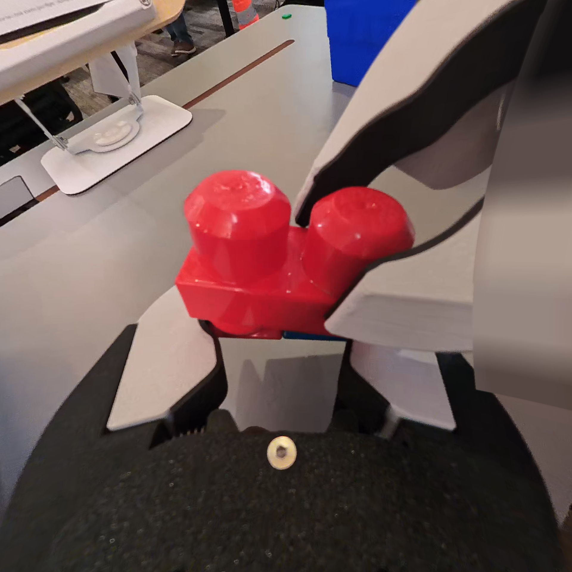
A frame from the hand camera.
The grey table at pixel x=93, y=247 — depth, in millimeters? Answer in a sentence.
The grey table at pixel x=93, y=247 lies at roughly 281 mm from the camera.

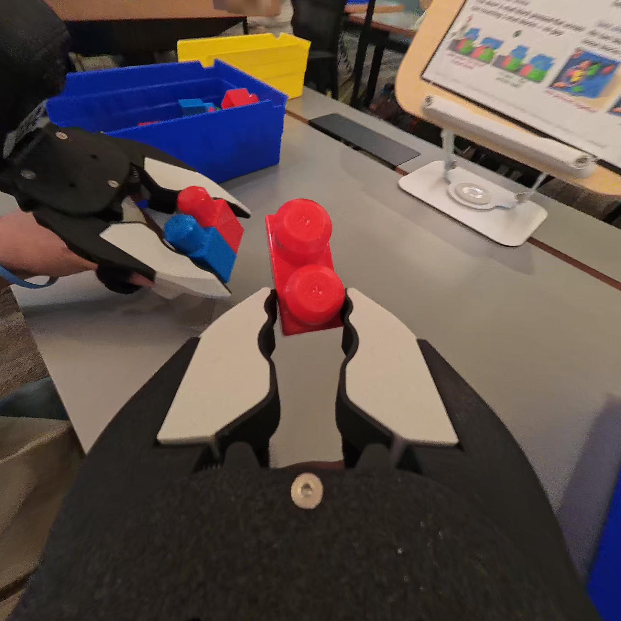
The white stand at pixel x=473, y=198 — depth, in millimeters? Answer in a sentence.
The white stand at pixel x=473, y=198 lies at roughly 451 mm from the camera.

